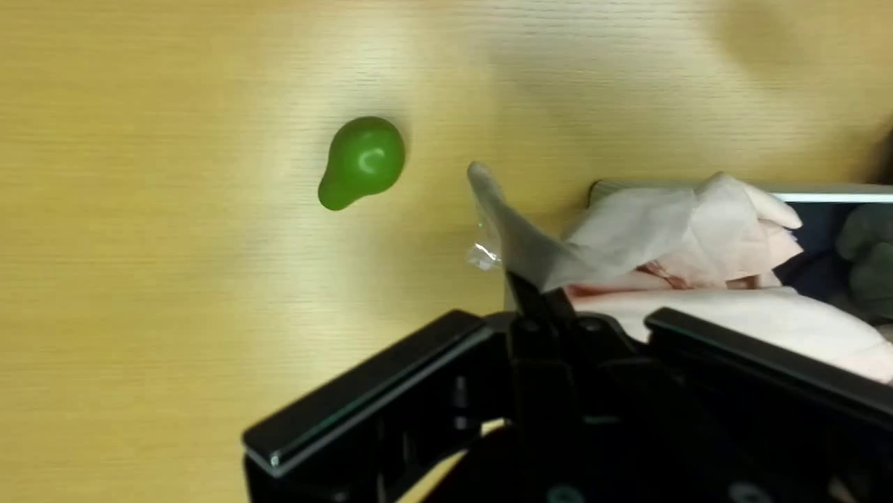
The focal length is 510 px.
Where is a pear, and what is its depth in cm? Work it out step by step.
Pixel: (365, 159)
Edges: (353, 203), (377, 116)
Apparent size = √((377 − 353)² + (203 − 116)²) = 90 px
True size ≈ 7.8 cm
Distance = focal length × true size / apparent size = 510 × 7.8 / 90 = 44.2 cm
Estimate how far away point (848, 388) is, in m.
0.102
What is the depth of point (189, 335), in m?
0.511
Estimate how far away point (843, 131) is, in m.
0.521
